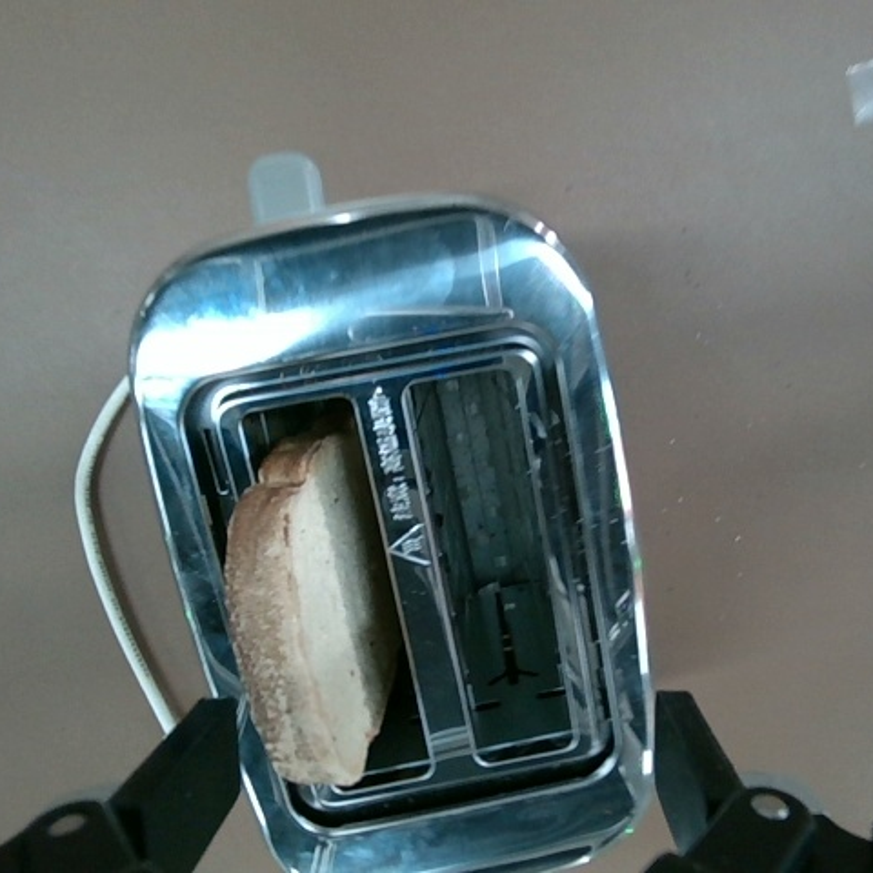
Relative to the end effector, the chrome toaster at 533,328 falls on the right.
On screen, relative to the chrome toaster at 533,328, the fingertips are lower.
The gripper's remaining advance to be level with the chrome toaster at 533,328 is 6.2 centimeters.
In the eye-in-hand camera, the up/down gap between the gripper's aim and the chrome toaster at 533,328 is 9.3 centimeters up.
